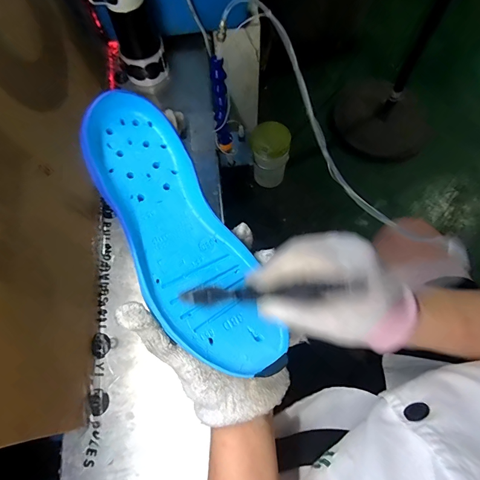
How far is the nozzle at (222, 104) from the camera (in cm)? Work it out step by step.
Endpoints: (216, 55), (225, 153)
Physical size ≈ 15.8 cm
Apparent size = sqrt((225 - 216)^2 + (153 - 55)^2) = 98 px
Focal length ≈ 350 px
Depth = focal length * physical size / apparent size = 350 * 15.8 / 98 = 56.4 cm
